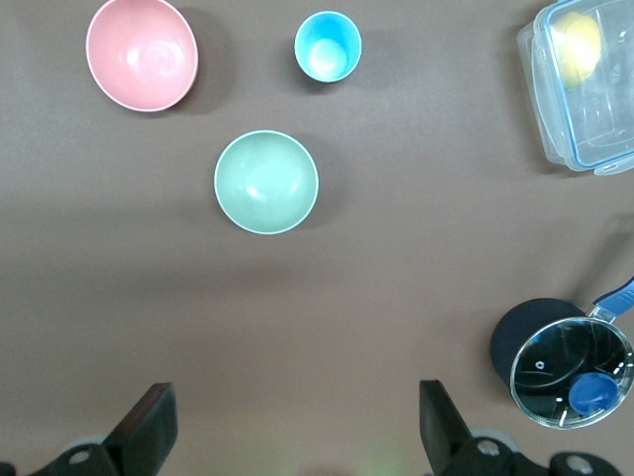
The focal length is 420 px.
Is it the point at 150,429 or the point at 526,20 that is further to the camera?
the point at 526,20

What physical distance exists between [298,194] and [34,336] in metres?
0.474

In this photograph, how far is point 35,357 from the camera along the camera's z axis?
66.1 centimetres

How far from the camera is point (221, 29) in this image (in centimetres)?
55.0

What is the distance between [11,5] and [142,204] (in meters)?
0.302

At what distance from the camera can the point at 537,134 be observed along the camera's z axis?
571 millimetres

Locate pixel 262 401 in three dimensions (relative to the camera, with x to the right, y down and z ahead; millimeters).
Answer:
(-88, 265, 671)

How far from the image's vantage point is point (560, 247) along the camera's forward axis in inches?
23.85

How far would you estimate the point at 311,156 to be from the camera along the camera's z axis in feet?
1.922

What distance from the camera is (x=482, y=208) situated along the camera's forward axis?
1.954ft

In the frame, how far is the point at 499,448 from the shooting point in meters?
0.102

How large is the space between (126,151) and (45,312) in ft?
0.941

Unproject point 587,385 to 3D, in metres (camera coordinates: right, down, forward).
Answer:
(0.354, 0.193, 0.529)

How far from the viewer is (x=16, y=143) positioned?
0.589 m

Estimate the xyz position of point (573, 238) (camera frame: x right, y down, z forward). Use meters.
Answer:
(0.381, 0.000, 0.602)

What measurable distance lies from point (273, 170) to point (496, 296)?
0.386m

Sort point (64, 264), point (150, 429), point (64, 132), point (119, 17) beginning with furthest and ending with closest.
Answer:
point (64, 264)
point (64, 132)
point (119, 17)
point (150, 429)

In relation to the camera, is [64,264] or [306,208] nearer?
[306,208]

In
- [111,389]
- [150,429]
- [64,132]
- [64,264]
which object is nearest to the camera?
[150,429]

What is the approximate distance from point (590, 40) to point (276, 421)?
714 mm

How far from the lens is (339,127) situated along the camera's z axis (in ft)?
1.891

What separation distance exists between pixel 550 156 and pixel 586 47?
0.142m
